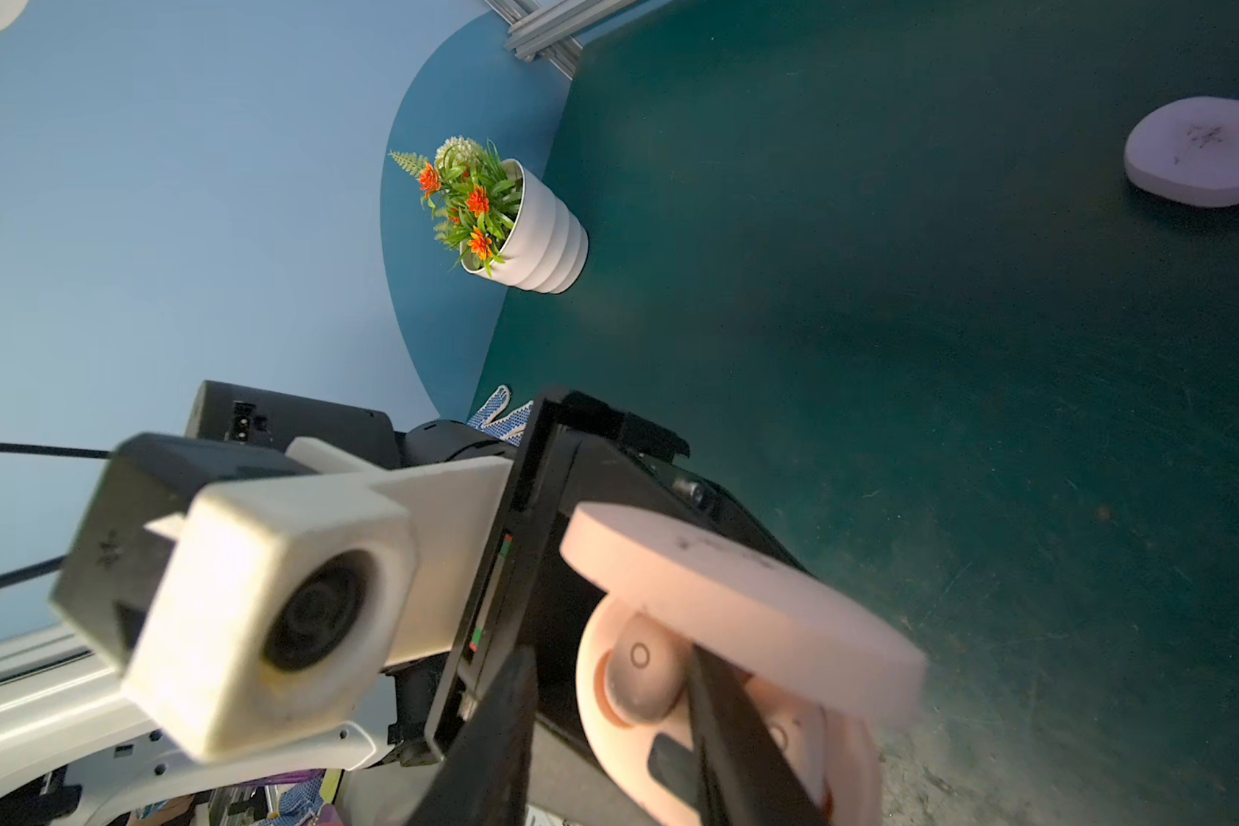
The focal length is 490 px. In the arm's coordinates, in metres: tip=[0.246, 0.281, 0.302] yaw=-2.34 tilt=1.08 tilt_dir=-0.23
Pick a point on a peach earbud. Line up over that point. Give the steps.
Peach earbud: at (636, 671)
Spot straight below the gripper: (604, 669)
Error right in the picture ≈ 0.007 m
Error up in the picture ≈ 0.000 m
Picture right, in the arm's axes = (cos(yaw), sin(yaw)) = (cos(-2.34), sin(-2.34)) = (-0.696, -0.718)
Picture up, in the arm's axes = (-sin(yaw), cos(yaw)) = (0.718, -0.696)
Move = error right × picture right + error up × picture up = 0.007 × (-0.696, -0.718) + 0.000 × (0.718, -0.696) = (-0.005, -0.005) m
Goal = tip + move = (0.246, 0.281) + (-0.005, -0.005) = (0.241, 0.276) m
Length of the move = √((-0.005)² + (-0.005)²) = 0.007 m
Lined up before the move (within 0.02 m)? 0.007 < 0.02, so yes
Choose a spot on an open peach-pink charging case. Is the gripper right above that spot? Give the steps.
Open peach-pink charging case: at (739, 594)
Spot straight below the gripper: (604, 669)
Error right in the picture ≈ 0.037 m
Error up in the picture ≈ 0.012 m
Picture right, in the arm's axes = (cos(yaw), sin(yaw)) = (cos(-2.34), sin(-2.34)) = (-0.696, -0.718)
Picture up, in the arm's axes = (-sin(yaw), cos(yaw)) = (0.718, -0.696)
Move = error right × picture right + error up × picture up = 0.037 × (-0.696, -0.718) + 0.012 × (0.718, -0.696) = (-0.017, -0.035) m
Goal = tip + move = (0.246, 0.281) + (-0.017, -0.035) = (0.229, 0.246) m
Length of the move = √((-0.017)² + (-0.035)²) = 0.039 m
Lined up (within 0.02 m)? 0.039 ≥ 0.02, so no
